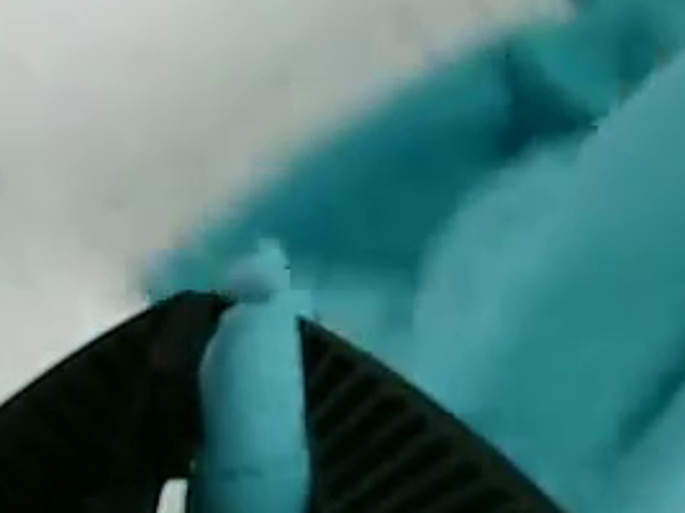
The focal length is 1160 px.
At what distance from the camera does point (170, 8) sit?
27.3 cm

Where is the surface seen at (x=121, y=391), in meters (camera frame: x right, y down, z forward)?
(-0.021, 0.013, 0.113)

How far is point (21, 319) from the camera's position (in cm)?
28.9

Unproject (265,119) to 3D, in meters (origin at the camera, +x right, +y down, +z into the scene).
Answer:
(-0.018, -0.033, 0.275)

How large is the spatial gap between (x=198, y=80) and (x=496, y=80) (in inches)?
2.75

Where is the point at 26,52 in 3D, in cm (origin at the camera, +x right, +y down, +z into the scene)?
(-7.7, -5.0, 27.8)

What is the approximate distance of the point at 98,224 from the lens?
283mm

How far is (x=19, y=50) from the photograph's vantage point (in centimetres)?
27.8

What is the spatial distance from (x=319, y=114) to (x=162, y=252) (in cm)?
5.1

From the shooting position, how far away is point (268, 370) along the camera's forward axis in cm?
11.6

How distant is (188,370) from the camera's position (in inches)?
4.72

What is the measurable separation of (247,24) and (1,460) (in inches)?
7.30

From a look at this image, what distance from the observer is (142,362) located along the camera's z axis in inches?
4.66

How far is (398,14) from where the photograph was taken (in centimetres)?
27.0

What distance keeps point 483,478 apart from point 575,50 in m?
0.177

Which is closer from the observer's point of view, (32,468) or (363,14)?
(32,468)

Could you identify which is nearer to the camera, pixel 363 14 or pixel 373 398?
pixel 373 398

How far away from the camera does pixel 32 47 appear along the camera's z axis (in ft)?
0.911

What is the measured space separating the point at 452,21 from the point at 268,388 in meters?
0.173

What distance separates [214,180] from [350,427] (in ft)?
0.571
